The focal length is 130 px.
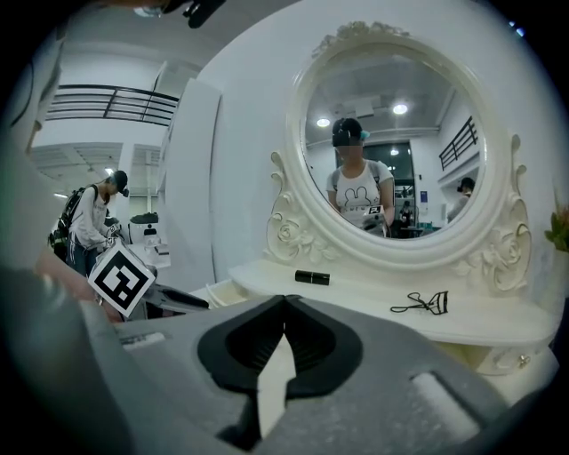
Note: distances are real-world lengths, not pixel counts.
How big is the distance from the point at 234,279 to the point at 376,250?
0.314m

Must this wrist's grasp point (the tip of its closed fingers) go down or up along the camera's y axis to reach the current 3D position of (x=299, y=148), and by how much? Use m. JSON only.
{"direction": "up", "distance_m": 0.261}

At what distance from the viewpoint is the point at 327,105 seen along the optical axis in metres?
0.307

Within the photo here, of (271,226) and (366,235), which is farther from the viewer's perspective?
(271,226)

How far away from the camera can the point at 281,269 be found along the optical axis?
34.8 cm

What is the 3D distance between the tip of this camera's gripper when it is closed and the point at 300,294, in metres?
0.146

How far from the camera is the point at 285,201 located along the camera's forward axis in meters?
0.351

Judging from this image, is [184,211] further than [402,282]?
Yes

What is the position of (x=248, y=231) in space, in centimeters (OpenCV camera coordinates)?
(-15.0, 1.7, 53.1)

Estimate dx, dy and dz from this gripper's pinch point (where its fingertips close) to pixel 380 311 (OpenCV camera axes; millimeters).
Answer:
(155, 78, 57)

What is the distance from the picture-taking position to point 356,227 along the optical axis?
0.254m

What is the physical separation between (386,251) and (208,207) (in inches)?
33.56

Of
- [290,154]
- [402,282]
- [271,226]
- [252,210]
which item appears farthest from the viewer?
[252,210]

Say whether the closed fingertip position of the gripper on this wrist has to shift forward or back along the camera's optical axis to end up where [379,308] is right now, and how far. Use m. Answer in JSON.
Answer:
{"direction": "forward", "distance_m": 0.063}

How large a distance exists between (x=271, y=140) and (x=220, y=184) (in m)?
0.392

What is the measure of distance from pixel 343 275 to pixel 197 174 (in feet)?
2.801

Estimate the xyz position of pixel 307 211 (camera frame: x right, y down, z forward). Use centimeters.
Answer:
(5.0, -3.6, 31.0)

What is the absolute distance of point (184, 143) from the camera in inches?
22.71

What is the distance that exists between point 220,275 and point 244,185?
551mm

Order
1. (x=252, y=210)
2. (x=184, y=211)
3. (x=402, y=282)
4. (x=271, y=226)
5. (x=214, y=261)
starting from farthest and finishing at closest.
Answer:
(x=214, y=261)
(x=184, y=211)
(x=252, y=210)
(x=271, y=226)
(x=402, y=282)

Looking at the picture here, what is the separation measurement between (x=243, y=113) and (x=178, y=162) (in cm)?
42.7

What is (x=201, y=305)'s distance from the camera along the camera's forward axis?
7.94 inches

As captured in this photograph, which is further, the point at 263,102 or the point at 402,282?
the point at 263,102

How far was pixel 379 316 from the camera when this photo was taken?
152mm

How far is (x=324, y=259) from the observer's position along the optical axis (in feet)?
1.008

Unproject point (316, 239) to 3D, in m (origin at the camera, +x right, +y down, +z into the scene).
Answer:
(0.073, 0.029, 0.316)

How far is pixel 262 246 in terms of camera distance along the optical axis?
1.568 ft
